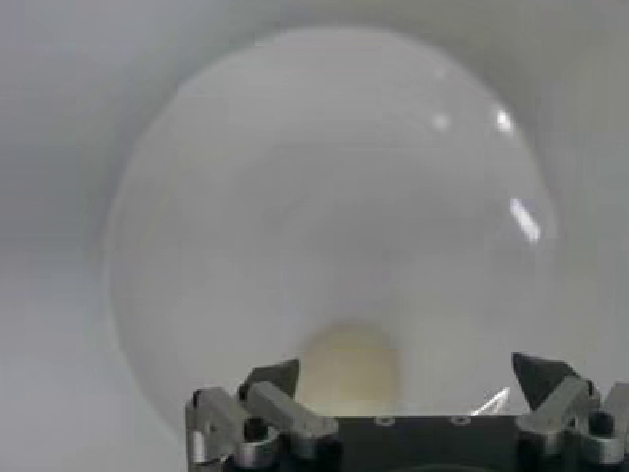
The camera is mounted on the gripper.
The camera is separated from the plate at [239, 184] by 34.9 cm.
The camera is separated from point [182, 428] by 34.5 cm.
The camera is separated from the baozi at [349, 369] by 37.5 cm.
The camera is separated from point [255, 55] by 33.1 cm.
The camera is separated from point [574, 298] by 41.7 cm.
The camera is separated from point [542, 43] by 39.9 cm.
